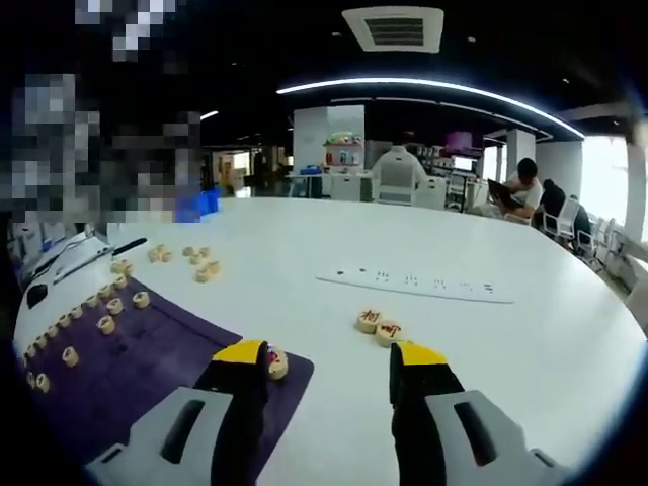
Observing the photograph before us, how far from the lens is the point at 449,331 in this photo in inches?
7.30

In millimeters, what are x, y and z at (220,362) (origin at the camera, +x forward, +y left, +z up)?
(72, 46, -50)

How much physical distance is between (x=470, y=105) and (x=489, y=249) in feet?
17.42

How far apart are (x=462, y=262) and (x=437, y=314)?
172 millimetres

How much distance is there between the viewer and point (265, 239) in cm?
44.7

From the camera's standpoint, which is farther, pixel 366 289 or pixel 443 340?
pixel 366 289

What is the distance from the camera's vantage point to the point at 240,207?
0.81 metres

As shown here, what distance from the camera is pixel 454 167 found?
8.052ft

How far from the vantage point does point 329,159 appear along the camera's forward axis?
3.70 metres

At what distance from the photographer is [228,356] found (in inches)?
3.05

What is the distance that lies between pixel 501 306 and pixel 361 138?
12.606ft

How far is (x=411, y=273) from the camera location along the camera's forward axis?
0.30 metres

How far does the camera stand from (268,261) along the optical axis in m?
0.35

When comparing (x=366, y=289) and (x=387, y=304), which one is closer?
(x=387, y=304)

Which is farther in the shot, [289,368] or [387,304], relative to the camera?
[387,304]

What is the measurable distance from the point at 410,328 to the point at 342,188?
112.39 inches

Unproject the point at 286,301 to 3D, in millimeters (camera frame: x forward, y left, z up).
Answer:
(248, 51, -69)

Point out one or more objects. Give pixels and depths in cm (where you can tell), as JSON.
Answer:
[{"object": "purple chessboard", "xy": [132, 371]}, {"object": "white table", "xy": [486, 333], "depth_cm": 17.1}]
